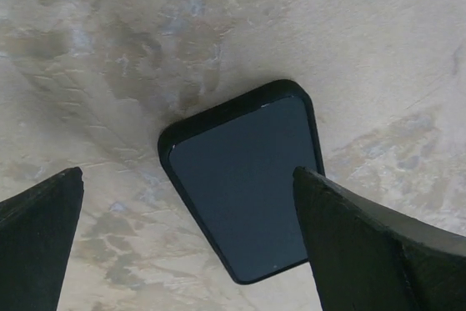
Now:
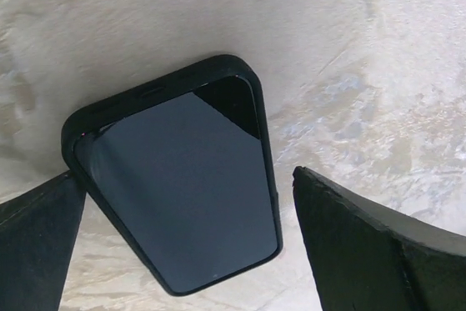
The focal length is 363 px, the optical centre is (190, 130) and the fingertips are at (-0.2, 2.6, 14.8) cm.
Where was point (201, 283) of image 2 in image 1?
[263, 273]
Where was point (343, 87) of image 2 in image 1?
[418, 124]
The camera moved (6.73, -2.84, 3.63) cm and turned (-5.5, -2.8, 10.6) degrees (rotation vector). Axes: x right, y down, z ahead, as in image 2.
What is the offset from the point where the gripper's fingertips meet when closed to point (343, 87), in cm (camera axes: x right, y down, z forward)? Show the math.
Match in image 1: (418, 124)
Lens distortion: small
Corrected for the turn = (418, 124) rotated by (5.5, 2.8, -10.6) degrees = (438, 43)
Shift in x = 438 − 343 = 95 px
Pixels from centre = 438 − 190 = 248 px
Depth = (focal length × move right − pixels from centre × move ahead) ÷ shift = (363 × 6.73 − 248 × 3.63) ÷ 95 = (2442.99 − 900.24) ÷ 95 = 1542.75 ÷ 95 = 16.2 cm
Right of the camera = (x − centre x) × depth ÷ focal length = (343 − 190) × 16.2 ÷ 363 = 6.8 cm
Down from the camera = (y − centre y) × depth ÷ focal length = (87 − 130) × 16.2 ÷ 363 = -1.9 cm
Offset = (right, down, depth) − fingertips = (6.8, -1.9, 16.2) − (-0.2, 2.6, 14.8) = (7.0, -4.5, 1.4) cm
Would the fingertips close on that exact spot? no
